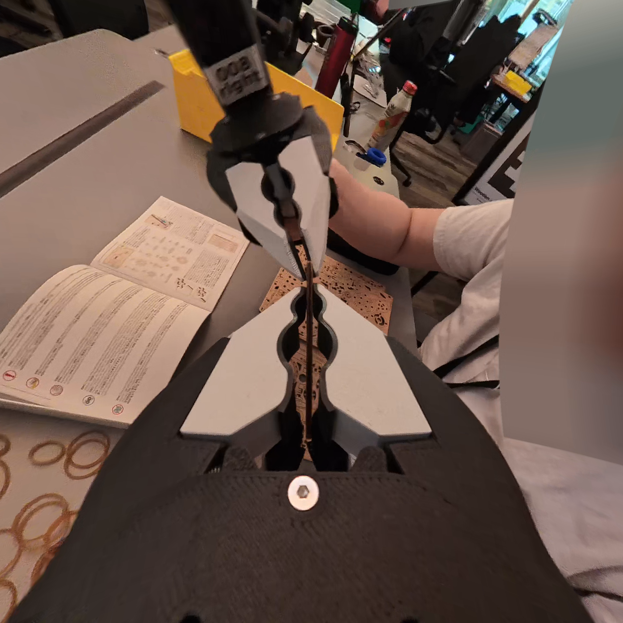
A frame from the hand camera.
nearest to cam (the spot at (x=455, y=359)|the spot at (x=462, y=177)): the spot at (x=455, y=359)
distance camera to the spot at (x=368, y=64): 45.6 in
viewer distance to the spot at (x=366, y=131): 36.5 in
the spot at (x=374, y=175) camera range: 27.7 in
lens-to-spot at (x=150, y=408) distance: 2.8 in
